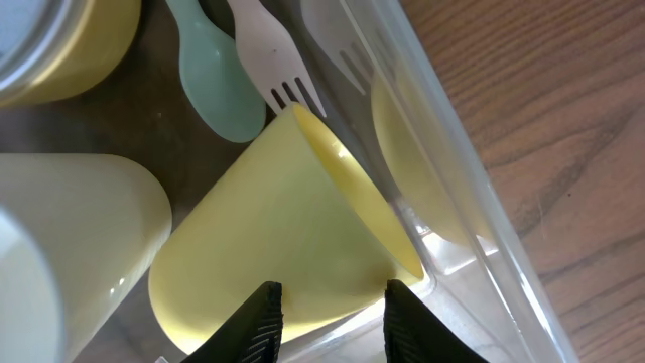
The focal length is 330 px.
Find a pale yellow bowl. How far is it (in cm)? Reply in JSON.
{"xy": [292, 225], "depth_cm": 9.7}
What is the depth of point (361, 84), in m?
0.156
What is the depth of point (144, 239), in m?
0.129
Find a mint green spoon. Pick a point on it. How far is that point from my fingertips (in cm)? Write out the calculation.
Where the fingertips would meet: at (321, 298), depth: about 9.5 cm
Mint green spoon: at (225, 97), depth: about 14.7 cm
Forward = object depth - fingertip depth = 14.7 - 9.5 = 5.2 cm
Right of the fingertips: about -4.4 cm
Down from the fingertips: about -7.2 cm
Straight-line distance = sqrt(forward^2 + right^2 + down^2) = sqrt(5.2^2 + (-4.4)^2 + (-7.2)^2) = 9.9 cm
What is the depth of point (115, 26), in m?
0.128
